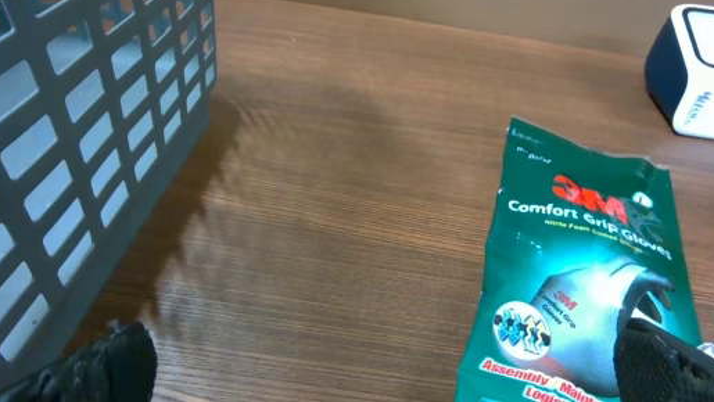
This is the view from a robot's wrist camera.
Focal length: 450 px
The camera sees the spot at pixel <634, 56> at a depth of 0.540 m.
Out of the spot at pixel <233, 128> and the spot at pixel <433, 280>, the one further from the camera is the spot at pixel <233, 128>.
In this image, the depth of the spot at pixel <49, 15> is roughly 0.168 m.
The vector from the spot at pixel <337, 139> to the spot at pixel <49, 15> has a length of 0.238 m.
